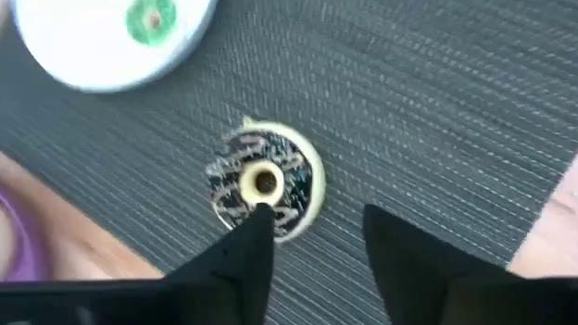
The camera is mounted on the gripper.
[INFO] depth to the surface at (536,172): 18.8 cm
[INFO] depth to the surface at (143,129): 25.8 cm
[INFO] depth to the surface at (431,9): 20.9 cm
